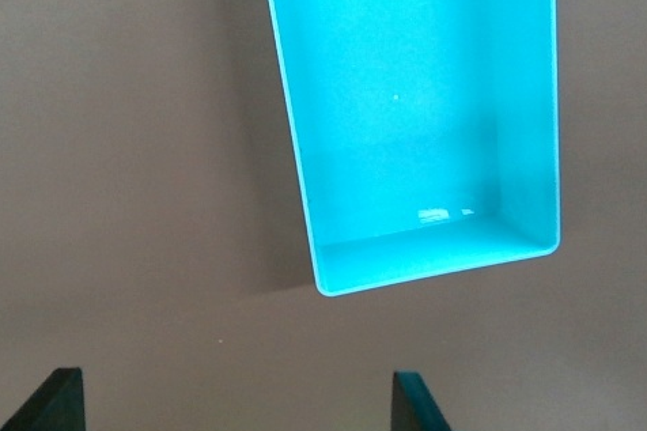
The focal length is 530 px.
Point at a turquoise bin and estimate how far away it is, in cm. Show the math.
Location: (415, 19)
Edges: (289, 118), (555, 73)
Apparent span = sqrt((555 - 289)^2 + (118 - 73)^2) = 270 px
Actual span: about 25.4 cm
Depth = focal length * actual span / apparent span = 530 * 25.4 / 270 = 49.9 cm
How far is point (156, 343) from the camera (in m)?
0.611
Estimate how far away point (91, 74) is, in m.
0.531
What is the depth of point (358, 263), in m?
0.549
